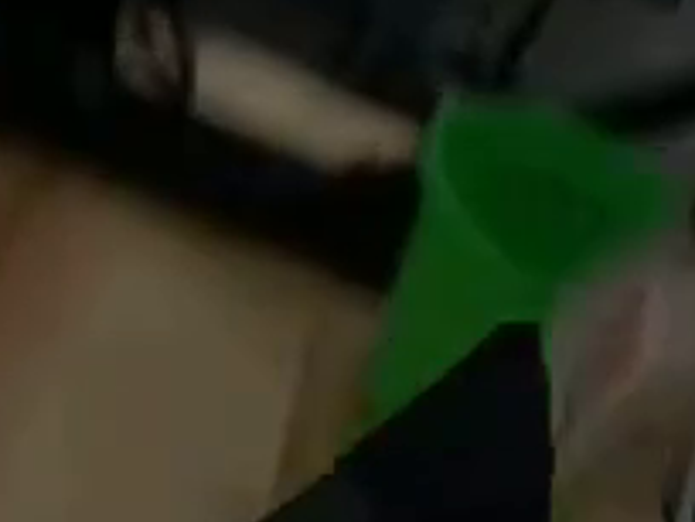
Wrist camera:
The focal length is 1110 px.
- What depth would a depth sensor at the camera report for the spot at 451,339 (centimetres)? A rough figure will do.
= 43
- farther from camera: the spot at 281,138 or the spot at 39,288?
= spot at 281,138
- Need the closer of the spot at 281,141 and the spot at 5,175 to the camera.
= spot at 5,175
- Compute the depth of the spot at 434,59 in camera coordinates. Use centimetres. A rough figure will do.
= 273
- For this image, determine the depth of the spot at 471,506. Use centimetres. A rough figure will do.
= 7
